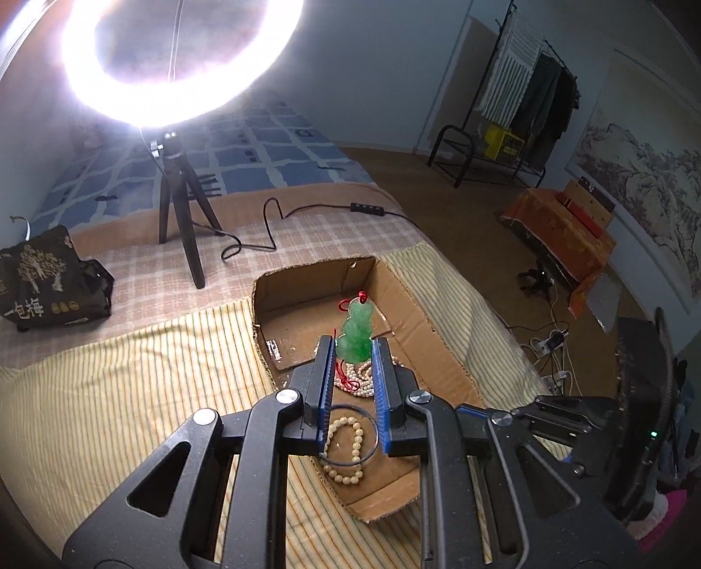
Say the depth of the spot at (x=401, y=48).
1273 mm
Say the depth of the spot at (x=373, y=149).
1849 mm
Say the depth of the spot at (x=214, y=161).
607 mm
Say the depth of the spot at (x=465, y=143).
1909 mm
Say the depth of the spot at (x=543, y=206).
1236 mm
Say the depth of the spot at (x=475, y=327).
381 mm
